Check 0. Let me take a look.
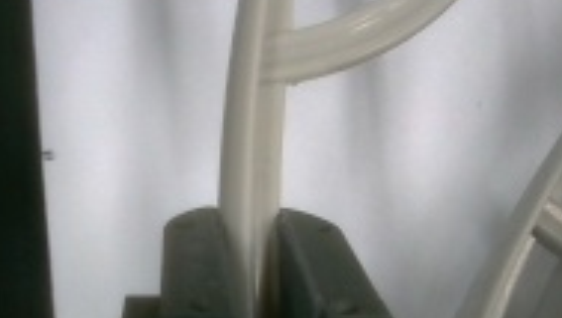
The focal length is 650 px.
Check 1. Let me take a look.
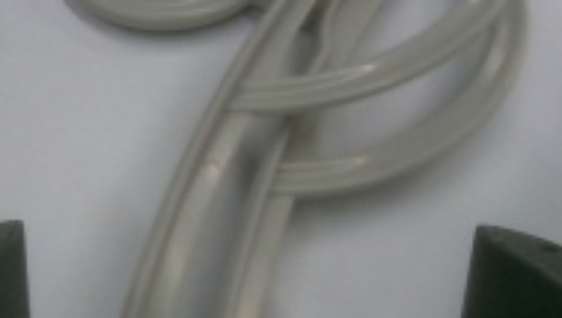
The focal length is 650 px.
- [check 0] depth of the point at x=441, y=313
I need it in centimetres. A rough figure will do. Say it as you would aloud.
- Seventeen centimetres
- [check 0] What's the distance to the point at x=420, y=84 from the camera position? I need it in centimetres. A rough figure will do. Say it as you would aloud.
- Nineteen centimetres
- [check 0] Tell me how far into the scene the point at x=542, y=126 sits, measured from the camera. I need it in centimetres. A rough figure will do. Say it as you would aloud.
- Nineteen centimetres
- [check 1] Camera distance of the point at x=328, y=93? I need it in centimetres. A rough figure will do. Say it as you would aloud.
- Fifteen centimetres
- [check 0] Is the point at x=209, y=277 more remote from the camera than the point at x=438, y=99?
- No
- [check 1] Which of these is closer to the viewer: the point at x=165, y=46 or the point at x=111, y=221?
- The point at x=111, y=221
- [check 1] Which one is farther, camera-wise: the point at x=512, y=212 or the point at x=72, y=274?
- The point at x=512, y=212
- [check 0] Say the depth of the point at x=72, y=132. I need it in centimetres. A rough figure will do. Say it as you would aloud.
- Eighteen centimetres
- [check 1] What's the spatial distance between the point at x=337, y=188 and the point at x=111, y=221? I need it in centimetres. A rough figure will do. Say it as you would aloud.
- Five centimetres
